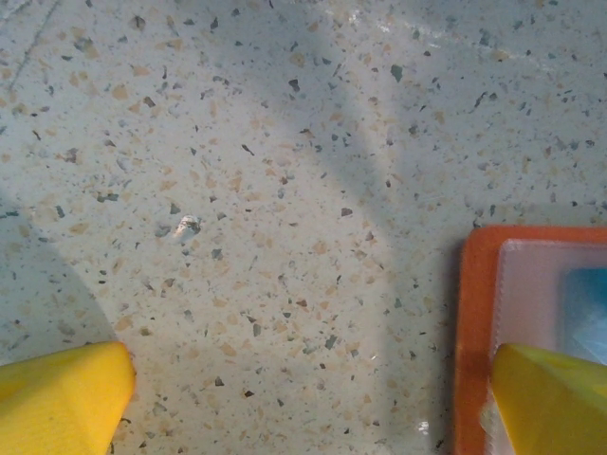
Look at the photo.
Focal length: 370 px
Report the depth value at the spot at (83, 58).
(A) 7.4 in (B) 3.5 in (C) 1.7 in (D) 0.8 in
(B)
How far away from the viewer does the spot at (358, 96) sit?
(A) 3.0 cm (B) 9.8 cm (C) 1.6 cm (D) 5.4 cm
(B)
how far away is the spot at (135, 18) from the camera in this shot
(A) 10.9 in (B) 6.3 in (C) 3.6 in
(C)
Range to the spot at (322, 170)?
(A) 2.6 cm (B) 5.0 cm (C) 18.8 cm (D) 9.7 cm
(D)
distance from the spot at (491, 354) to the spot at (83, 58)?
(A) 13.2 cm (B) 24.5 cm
(A)
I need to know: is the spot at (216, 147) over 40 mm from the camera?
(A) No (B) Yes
(B)
